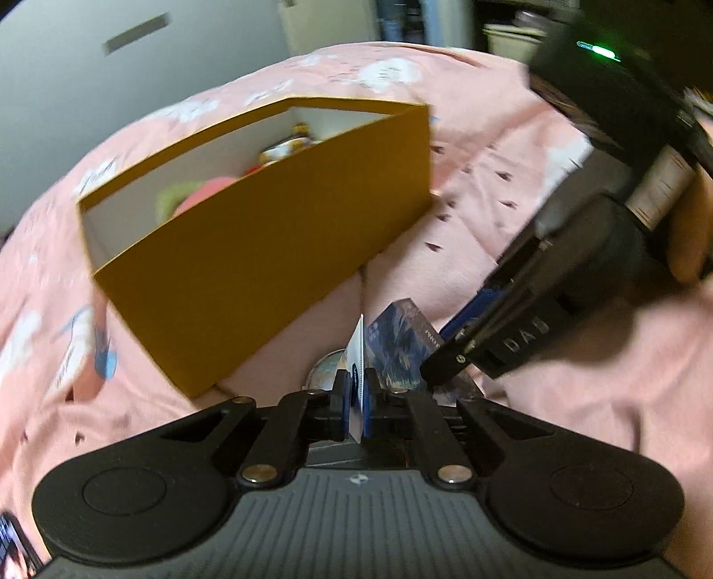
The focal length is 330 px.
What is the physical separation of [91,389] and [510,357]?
0.319 metres

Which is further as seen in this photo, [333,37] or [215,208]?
[333,37]

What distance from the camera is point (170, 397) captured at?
0.676 feet

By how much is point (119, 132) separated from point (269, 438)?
1.145 m

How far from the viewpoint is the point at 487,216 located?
28.5 centimetres

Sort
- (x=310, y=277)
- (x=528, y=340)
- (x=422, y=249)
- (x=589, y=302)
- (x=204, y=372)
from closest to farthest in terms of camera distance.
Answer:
(x=589, y=302) < (x=528, y=340) < (x=204, y=372) < (x=310, y=277) < (x=422, y=249)

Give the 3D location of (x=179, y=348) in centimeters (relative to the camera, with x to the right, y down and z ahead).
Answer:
(-11.2, 3.3, 18.5)

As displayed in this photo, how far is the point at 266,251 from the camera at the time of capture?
8.20 inches

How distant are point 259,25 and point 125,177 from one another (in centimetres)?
222.3

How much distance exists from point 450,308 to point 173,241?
20.7cm

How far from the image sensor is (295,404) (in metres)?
0.096

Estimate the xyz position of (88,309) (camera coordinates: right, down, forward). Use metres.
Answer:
(-0.297, 0.014, 0.276)

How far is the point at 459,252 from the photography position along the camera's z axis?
276mm

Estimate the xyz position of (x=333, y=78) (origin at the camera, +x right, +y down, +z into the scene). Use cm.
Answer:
(-6.4, -57.3, 73.5)

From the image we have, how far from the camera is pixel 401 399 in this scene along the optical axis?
0.338 ft

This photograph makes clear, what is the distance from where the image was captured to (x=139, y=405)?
7.52 inches

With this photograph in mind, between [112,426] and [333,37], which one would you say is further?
[333,37]

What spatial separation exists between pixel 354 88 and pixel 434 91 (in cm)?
17.8

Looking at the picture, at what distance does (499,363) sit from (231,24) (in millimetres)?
2451

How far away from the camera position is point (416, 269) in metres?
0.277

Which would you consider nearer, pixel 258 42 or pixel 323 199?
pixel 323 199

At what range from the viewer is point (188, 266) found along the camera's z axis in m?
0.169

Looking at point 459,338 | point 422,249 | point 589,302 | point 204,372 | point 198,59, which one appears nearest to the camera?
point 589,302
